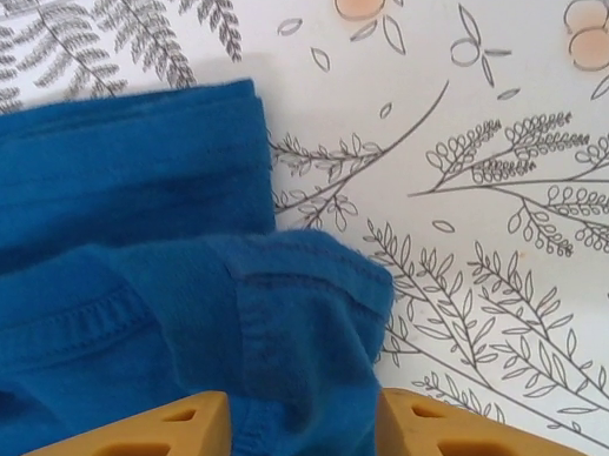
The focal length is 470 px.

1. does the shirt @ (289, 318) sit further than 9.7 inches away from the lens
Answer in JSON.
{"estimate": false}
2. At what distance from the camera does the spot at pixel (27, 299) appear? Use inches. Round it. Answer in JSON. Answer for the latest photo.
{"estimate_in": 5}
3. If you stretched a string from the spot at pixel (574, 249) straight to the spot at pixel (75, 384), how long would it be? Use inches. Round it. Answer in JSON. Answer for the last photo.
{"estimate_in": 5}
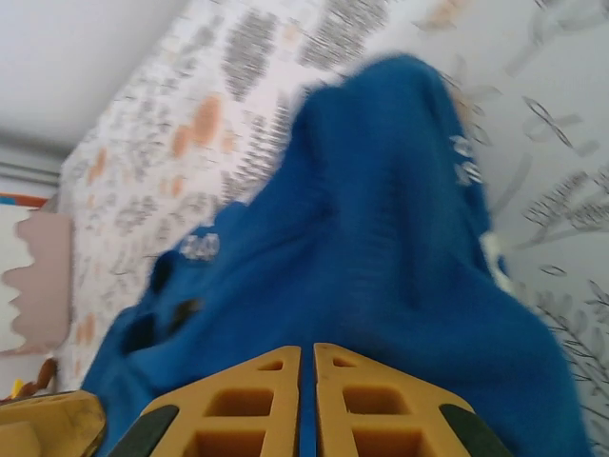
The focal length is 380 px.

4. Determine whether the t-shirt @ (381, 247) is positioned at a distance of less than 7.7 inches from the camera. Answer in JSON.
{"estimate": true}
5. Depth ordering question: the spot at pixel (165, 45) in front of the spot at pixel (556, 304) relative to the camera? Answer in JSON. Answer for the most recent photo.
{"estimate": false}
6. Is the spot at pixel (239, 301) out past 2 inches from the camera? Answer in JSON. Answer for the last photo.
{"estimate": true}
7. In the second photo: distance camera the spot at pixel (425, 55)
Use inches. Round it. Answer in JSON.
{"estimate_in": 6}
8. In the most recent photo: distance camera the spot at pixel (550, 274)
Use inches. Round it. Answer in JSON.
{"estimate_in": 4}
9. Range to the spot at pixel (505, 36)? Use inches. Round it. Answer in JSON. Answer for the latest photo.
{"estimate_in": 5}
